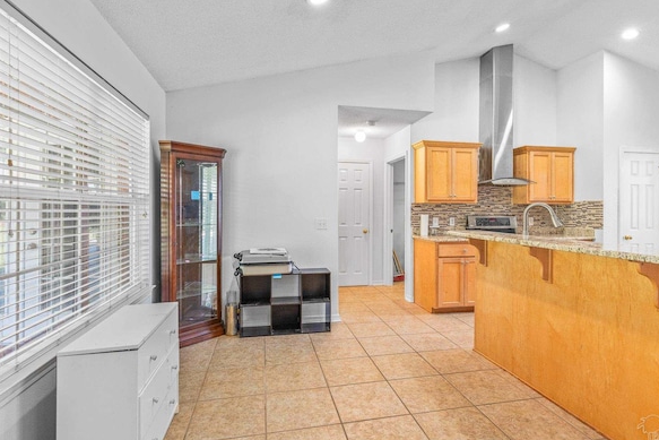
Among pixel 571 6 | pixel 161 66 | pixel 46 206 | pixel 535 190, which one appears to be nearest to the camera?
pixel 46 206

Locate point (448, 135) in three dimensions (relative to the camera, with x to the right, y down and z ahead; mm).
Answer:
(1638, -1168, 5094)

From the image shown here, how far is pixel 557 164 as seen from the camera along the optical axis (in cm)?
514

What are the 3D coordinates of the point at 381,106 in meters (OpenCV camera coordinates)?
(0.60, -1.29, 4.23)

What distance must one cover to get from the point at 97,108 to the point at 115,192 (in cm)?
59

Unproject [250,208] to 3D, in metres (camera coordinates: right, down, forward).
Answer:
(-0.83, -0.12, 3.98)

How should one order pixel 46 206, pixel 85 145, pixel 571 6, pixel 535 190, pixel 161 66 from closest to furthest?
1. pixel 46 206
2. pixel 85 145
3. pixel 161 66
4. pixel 571 6
5. pixel 535 190

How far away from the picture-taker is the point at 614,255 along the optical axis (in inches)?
67.9

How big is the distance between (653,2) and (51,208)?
567cm

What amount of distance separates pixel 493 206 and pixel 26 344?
5.22 meters

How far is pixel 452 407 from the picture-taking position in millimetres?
2383

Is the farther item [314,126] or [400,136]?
[400,136]

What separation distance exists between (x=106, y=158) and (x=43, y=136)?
0.77 m

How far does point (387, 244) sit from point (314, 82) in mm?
3060

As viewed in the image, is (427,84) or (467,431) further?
(427,84)

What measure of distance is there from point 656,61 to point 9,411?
7.18m

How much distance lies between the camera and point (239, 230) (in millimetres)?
3956

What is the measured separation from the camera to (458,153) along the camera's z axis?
483 cm

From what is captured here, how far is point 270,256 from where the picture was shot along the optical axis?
11.9 feet

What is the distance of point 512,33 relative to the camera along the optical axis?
4.49 metres

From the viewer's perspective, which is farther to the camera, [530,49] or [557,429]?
[530,49]

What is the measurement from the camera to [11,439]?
5.02 feet

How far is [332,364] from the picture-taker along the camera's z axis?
10.1 ft
